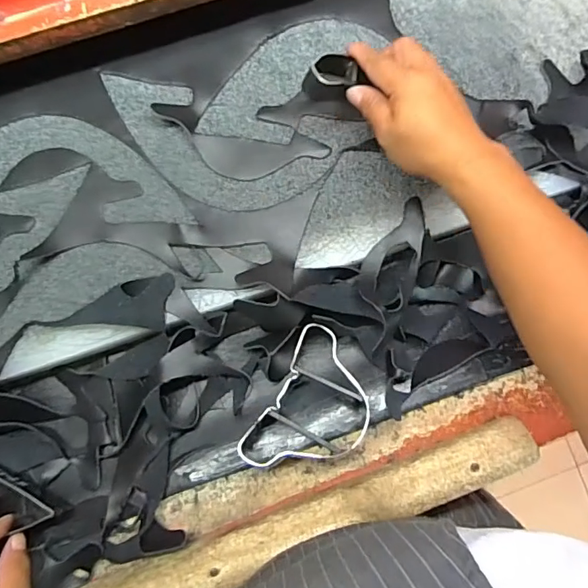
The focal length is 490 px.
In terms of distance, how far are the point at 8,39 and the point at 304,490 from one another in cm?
45.7

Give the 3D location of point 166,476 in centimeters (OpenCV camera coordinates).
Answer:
(-11.2, 16.1, 44.5)

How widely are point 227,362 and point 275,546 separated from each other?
0.165m

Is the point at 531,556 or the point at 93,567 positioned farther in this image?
the point at 93,567

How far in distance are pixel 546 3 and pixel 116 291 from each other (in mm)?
511

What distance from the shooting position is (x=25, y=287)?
45.3cm

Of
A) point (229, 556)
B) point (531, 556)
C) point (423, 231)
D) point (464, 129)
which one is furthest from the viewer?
point (423, 231)

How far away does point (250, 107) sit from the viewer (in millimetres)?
477

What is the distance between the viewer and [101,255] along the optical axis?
1.504 ft

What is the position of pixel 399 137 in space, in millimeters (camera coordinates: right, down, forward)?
(82, -121, 378)

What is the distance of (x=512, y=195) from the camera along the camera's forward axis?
35.2 cm

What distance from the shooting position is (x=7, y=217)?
46.2cm

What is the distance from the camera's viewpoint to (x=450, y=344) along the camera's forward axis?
47.7 centimetres

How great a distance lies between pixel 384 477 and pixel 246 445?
0.126 meters

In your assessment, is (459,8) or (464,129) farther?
(459,8)

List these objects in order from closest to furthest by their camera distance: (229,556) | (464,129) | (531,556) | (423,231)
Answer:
(531,556) < (464,129) < (229,556) < (423,231)

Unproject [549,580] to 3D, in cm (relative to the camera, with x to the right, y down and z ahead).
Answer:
(12.0, 13.4, 22.6)

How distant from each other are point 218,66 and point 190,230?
166 millimetres

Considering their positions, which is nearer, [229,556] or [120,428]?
[229,556]

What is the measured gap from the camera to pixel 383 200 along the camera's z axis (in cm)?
46.5

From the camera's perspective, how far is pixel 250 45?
19.11 inches

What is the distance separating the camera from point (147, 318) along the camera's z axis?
440 mm

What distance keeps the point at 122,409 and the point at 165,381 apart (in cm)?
5.8
